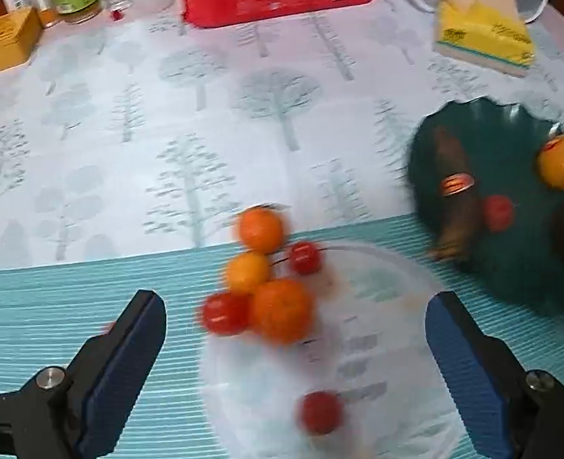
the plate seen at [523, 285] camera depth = 284 mm.
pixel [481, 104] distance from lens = 374 mm.
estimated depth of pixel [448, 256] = 271 mm.
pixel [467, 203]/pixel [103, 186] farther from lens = Pixel [103, 186].
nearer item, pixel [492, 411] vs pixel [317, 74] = Pixel [492, 411].
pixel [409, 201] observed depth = 343 mm.
